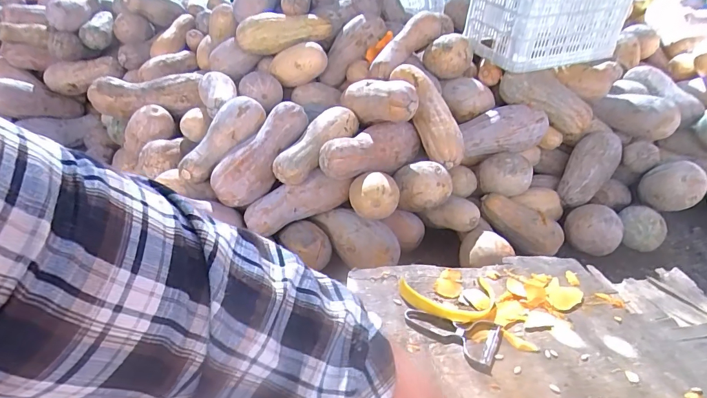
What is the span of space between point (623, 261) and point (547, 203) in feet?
1.030

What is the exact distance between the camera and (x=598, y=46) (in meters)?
1.660

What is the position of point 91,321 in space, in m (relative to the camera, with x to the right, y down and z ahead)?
(-0.099, 0.046, 0.151)

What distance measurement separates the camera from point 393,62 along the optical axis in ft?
5.233

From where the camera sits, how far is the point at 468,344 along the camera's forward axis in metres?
0.625

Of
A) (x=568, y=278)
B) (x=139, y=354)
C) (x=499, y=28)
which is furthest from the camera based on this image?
(x=499, y=28)

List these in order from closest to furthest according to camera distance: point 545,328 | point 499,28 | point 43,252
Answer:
point 43,252
point 545,328
point 499,28

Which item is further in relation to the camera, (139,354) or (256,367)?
(256,367)

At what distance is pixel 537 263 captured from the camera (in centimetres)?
82.5

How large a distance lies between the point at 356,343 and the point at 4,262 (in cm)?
17.5

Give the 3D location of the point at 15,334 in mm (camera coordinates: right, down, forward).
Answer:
(-114, 45, 134)

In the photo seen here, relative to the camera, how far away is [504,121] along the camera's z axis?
58.75 inches

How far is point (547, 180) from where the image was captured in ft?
5.452

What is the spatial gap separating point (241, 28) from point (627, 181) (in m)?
1.590

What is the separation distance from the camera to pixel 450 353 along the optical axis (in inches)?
23.80

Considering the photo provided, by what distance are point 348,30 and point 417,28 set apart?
0.937 feet

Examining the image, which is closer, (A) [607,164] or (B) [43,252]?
(B) [43,252]

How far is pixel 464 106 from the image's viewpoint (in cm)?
163.0

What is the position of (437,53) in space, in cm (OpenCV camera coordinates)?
(32.3, -56.3, 154.5)

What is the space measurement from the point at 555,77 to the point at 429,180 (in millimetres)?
762

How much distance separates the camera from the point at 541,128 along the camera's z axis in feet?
4.825

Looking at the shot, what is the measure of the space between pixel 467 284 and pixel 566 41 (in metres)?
1.277

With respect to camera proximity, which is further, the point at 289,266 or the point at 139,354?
the point at 289,266
